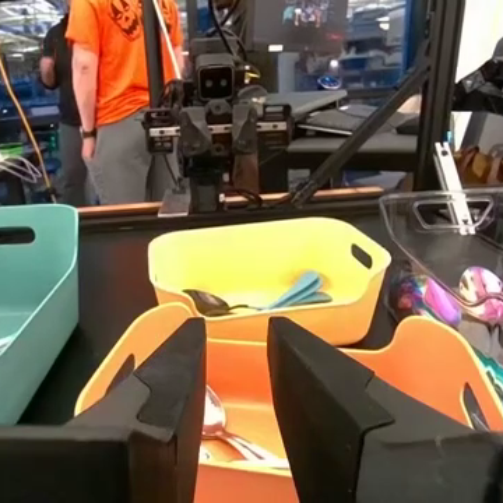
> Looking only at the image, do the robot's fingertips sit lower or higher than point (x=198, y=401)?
higher
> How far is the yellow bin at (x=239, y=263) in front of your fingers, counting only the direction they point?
approx. 36.7 cm
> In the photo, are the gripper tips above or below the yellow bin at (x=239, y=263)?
below
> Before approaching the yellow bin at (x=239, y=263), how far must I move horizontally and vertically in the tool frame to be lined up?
right 4.0 cm, down 12.1 cm
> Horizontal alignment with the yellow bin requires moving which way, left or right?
right
